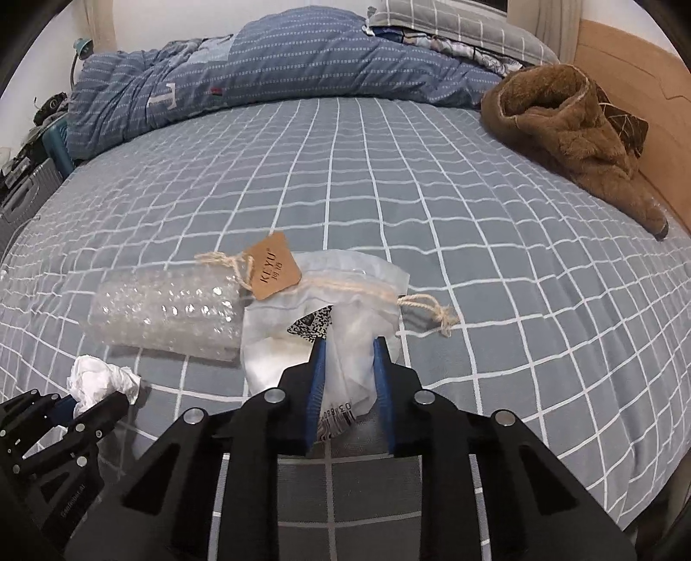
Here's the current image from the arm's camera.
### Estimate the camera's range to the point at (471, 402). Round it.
Around 6 inches.

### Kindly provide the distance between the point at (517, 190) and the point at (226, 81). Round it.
Around 29 inches.

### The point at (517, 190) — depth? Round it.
Around 12 inches.

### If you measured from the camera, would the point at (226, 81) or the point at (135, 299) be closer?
The point at (135, 299).

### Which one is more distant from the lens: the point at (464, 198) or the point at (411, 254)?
The point at (464, 198).

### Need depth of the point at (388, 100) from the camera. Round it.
Around 23 inches.

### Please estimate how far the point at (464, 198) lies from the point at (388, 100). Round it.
Around 19 inches.

